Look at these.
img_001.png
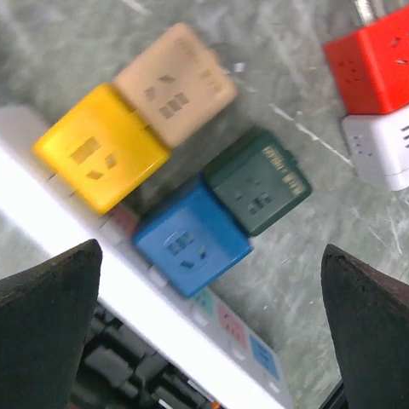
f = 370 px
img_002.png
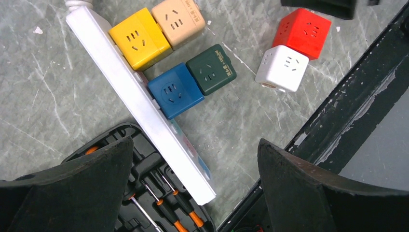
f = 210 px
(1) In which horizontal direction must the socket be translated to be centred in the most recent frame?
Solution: left
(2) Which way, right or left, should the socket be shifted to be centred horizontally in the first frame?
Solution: left
